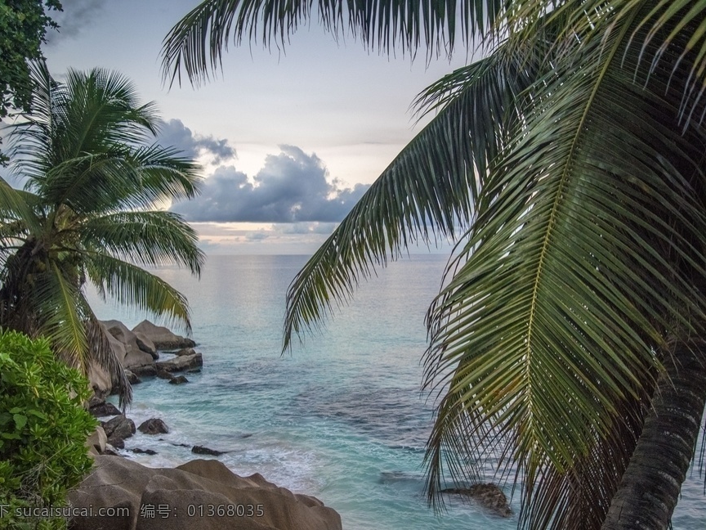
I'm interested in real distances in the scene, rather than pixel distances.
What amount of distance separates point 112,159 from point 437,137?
627 cm

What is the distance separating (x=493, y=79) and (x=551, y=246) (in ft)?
7.70

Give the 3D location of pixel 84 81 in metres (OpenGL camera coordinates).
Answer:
(-4.35, 2.97, -9.69)

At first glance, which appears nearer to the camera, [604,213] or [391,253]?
[604,213]

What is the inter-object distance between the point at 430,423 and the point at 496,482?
4932mm

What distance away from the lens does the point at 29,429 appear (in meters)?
2.91

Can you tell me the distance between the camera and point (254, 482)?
24.4ft

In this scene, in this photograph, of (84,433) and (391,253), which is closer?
(84,433)

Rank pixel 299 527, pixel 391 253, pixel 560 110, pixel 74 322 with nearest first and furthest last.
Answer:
pixel 560 110 < pixel 391 253 < pixel 299 527 < pixel 74 322

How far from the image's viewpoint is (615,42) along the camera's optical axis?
7.47 ft

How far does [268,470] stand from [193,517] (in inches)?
382

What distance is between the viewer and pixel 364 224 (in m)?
4.00

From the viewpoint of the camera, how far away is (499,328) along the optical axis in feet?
6.05

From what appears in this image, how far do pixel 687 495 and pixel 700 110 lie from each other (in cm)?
1265

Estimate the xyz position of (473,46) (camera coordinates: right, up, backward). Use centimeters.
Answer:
(81, 147, -399)

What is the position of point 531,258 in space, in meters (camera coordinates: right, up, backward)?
(0.58, 0.02, -1.93)

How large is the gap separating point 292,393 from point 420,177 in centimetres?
1963

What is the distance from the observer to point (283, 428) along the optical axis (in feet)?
57.2

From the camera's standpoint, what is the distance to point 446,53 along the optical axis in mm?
4041

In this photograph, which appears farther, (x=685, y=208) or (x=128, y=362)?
(x=128, y=362)

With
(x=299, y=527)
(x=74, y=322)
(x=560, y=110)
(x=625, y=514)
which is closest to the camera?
(x=560, y=110)

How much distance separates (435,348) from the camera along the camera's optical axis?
6.96ft

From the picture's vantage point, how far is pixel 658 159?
6.99 ft
